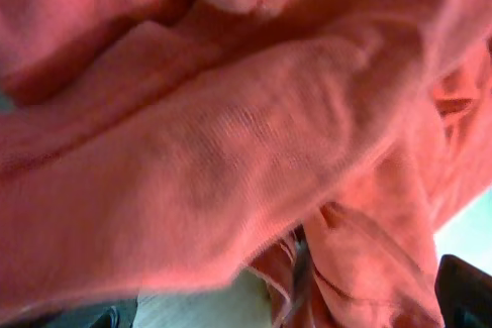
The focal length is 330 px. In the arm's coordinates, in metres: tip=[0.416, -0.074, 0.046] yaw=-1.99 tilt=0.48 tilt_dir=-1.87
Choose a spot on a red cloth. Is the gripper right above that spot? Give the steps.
Red cloth: at (253, 106)
Going straight down, the gripper lands at: (225, 188)
Error right in the picture ≈ -0.011 m (measured in the arm's xy plane; from this camera angle, the point appears right of the landing spot)
Error up in the picture ≈ 0.052 m
Picture right, in the arm's axes = (cos(yaw), sin(yaw)) = (cos(-1.99), sin(-1.99)) = (-0.407, -0.913)
Picture up, in the arm's axes = (-sin(yaw), cos(yaw)) = (0.913, -0.407)
Move = error right · picture right + error up · picture up = -0.011 · (-0.407, -0.913) + 0.052 · (0.913, -0.407) = (0.052, -0.011) m
New position = tip + move = (0.416, -0.074) + (0.052, -0.011) = (0.468, -0.085) m
Distance to move = √(0.052² + (-0.011)²) = 0.053 m
Lined up (within 0.02 m)? 0.053 ≥ 0.02, so no
